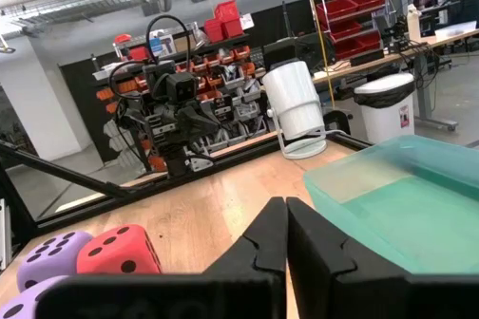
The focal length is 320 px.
Of the two objects the teal tray located at column 445, row 204 and the red die located at column 117, row 252, which is at the greater distance from the gripper's fingertips? -> The teal tray.
Is your hand currently to the left of the dice located at column 49, row 261? -> No.
which way vertically in the image should the gripper go to move toward the dice located at column 49, row 261, down or up? -> Down.
